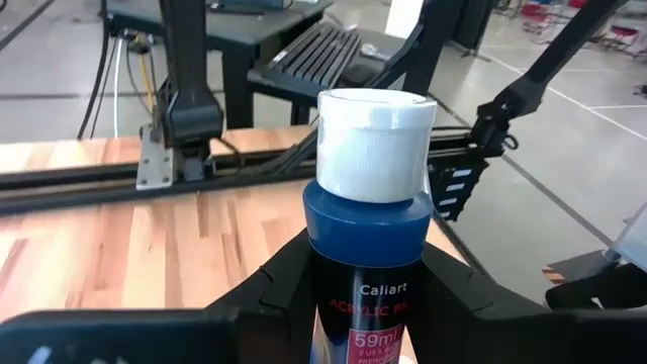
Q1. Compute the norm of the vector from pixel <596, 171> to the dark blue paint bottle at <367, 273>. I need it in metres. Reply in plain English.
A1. Around 3.048 metres.

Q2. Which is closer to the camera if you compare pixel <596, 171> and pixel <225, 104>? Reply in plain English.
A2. pixel <225, 104>

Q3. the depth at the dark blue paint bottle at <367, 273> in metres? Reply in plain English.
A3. The camera is 0.074 metres from the dark blue paint bottle at <367, 273>.

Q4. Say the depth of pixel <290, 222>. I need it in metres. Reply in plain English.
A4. Depth: 0.497 metres.

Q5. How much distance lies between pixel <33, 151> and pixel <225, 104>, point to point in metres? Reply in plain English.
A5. Roughly 0.395 metres.

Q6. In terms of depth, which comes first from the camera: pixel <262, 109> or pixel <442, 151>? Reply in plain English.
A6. That would be pixel <442, 151>.

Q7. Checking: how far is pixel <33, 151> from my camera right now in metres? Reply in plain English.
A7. About 0.539 metres.

